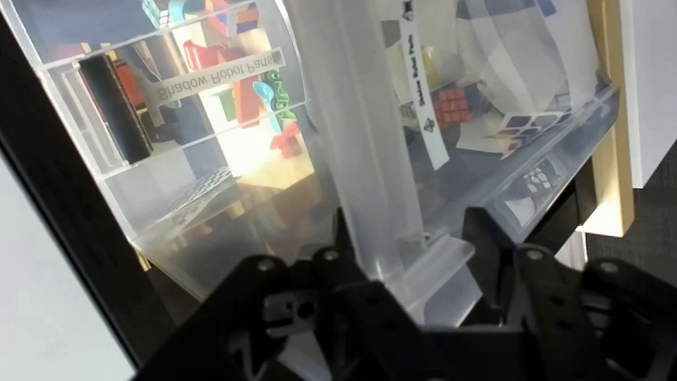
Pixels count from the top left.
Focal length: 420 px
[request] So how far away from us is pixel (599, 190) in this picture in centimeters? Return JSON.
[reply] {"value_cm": 39.8}
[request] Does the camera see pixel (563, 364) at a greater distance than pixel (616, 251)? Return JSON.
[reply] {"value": false}
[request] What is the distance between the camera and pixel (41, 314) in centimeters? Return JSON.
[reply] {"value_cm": 13.4}
